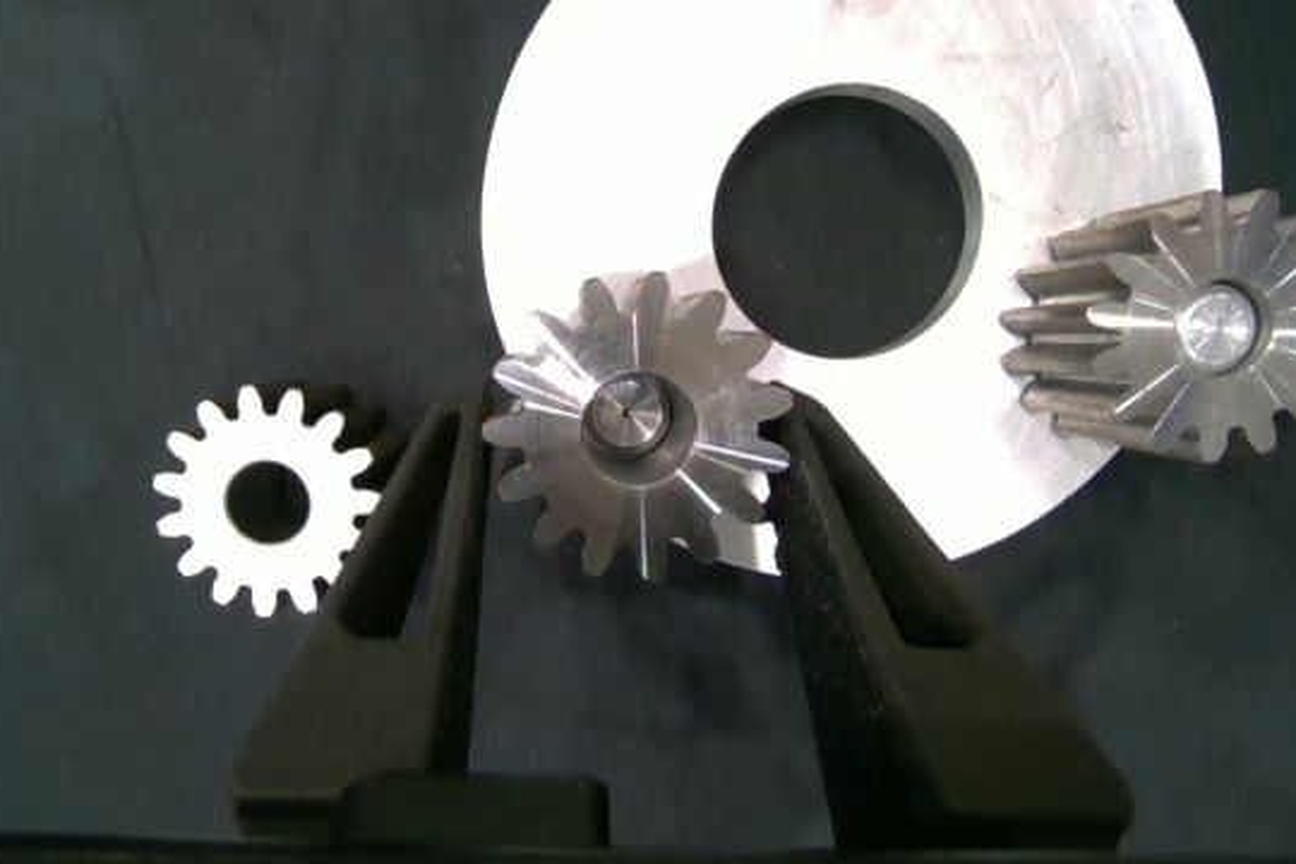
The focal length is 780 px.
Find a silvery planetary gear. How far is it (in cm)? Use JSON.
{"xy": [632, 428], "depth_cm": 11.0}
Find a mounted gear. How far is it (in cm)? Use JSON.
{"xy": [1174, 322], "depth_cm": 12.9}
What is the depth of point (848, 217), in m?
0.154
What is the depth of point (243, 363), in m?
0.161
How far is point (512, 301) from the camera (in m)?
0.153
